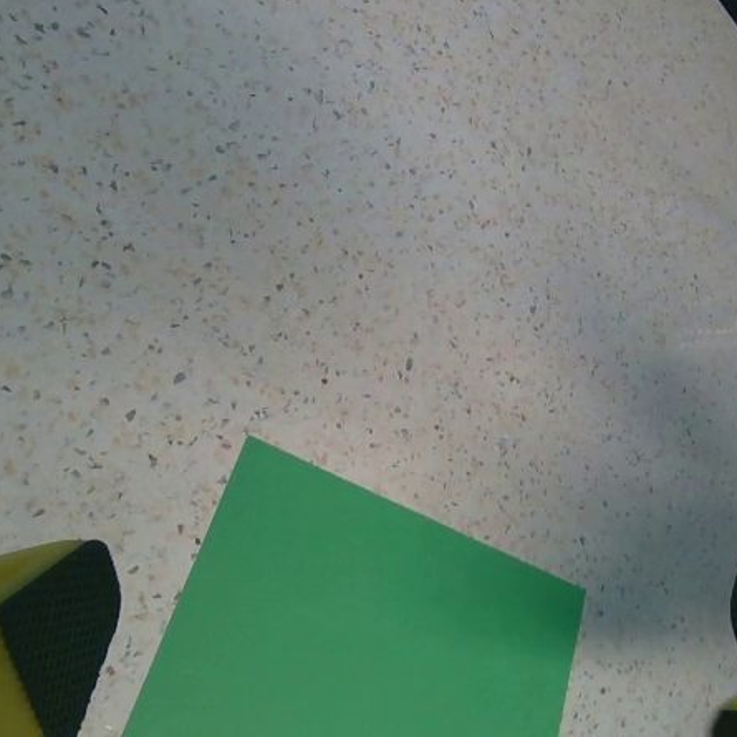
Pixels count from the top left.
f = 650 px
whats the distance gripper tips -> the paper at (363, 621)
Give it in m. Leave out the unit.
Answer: 0.163
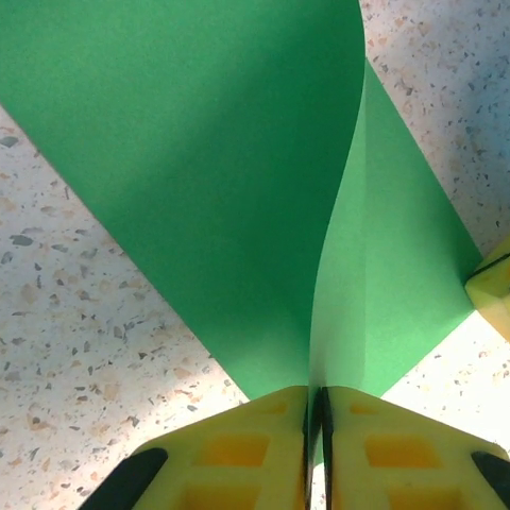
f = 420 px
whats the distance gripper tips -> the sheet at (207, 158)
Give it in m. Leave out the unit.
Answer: 0.078
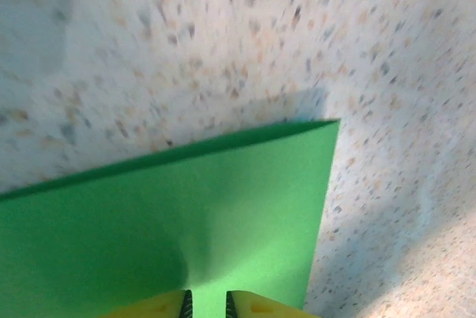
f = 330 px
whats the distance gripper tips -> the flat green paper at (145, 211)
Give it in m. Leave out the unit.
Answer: 0.034
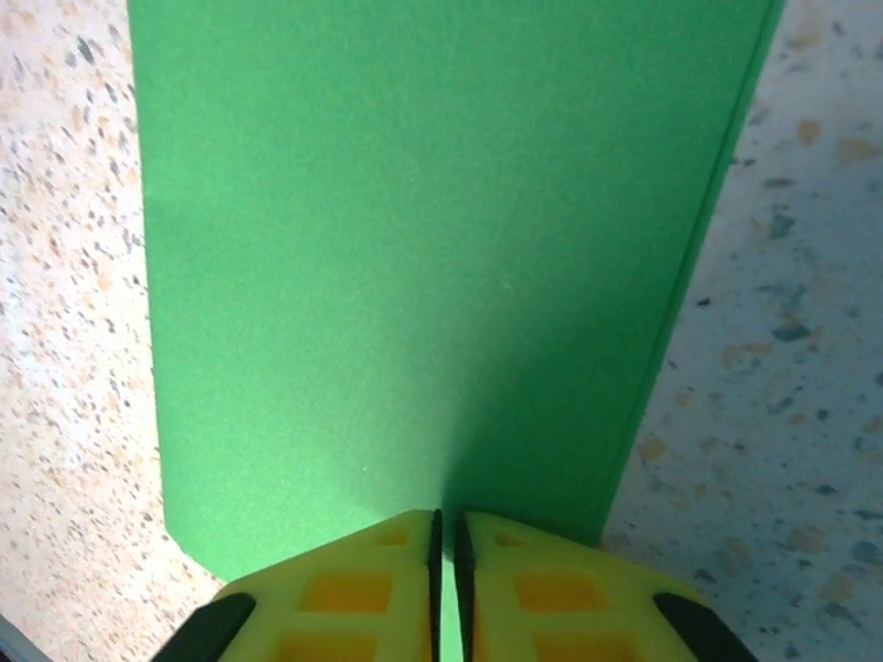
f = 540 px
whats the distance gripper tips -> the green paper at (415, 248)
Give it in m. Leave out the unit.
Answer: 0.050
